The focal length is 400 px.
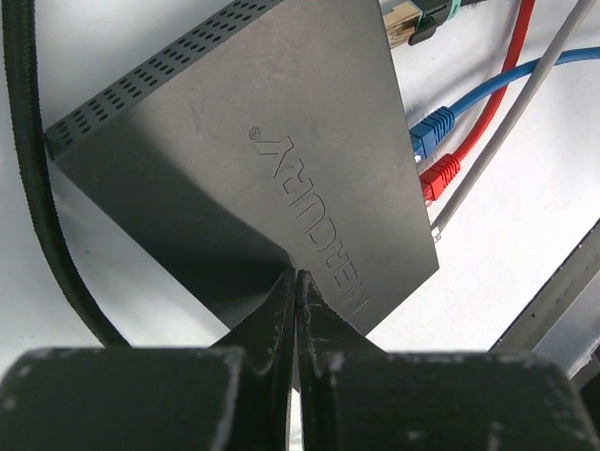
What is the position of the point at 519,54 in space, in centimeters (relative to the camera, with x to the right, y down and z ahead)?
(11.1, -8.7, 20.2)

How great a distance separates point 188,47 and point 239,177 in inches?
1.50

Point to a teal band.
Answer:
[453, 0]

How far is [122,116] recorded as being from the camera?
95mm

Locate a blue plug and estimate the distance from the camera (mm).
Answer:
(433,127), 178 mm

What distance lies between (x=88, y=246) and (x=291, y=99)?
8.1cm

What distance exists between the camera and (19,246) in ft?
0.387

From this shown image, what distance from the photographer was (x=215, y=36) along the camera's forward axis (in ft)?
0.344

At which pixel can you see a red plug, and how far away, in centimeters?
[440,177], 19.7 centimeters

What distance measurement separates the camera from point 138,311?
0.498ft

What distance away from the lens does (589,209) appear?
0.395 m

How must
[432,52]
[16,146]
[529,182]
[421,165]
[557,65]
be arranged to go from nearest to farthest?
[16,146] < [432,52] < [421,165] < [557,65] < [529,182]

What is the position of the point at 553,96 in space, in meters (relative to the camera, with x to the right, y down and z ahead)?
(0.162, -0.082, 0.253)

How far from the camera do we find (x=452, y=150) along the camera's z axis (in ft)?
0.723

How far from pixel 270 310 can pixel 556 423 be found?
0.256 ft

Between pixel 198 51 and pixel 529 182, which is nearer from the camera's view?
pixel 198 51

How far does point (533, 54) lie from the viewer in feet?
0.727

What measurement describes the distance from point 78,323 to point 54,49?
9.0 cm

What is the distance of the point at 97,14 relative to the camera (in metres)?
0.104

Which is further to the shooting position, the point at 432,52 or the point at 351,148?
the point at 432,52
